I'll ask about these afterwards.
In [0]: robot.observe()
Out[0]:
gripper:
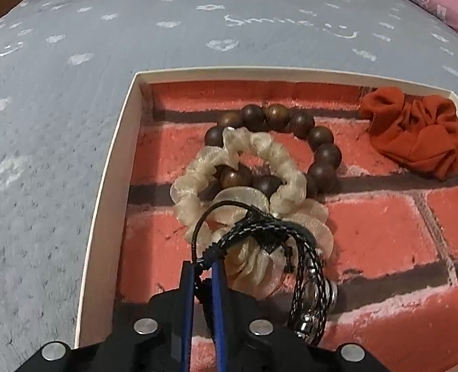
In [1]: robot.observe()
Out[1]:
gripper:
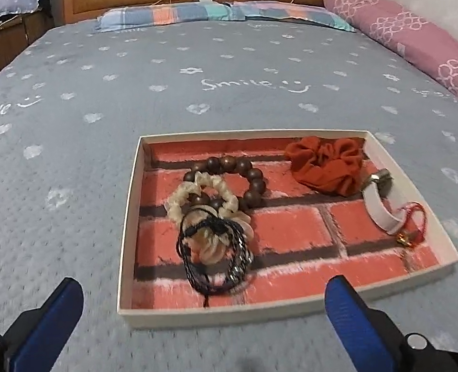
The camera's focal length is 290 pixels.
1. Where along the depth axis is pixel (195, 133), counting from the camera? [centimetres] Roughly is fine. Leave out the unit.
37
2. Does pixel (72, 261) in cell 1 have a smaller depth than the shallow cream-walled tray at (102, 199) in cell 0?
No
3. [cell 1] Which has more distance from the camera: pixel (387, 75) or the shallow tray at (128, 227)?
pixel (387, 75)
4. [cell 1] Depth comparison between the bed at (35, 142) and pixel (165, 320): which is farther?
bed at (35, 142)
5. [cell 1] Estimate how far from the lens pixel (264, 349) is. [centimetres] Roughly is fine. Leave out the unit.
21
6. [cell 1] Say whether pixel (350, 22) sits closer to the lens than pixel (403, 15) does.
No
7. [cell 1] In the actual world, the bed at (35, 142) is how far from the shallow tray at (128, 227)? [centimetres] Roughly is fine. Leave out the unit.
30
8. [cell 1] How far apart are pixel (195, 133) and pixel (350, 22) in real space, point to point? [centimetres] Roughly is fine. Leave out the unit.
144
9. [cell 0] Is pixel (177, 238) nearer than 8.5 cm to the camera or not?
No
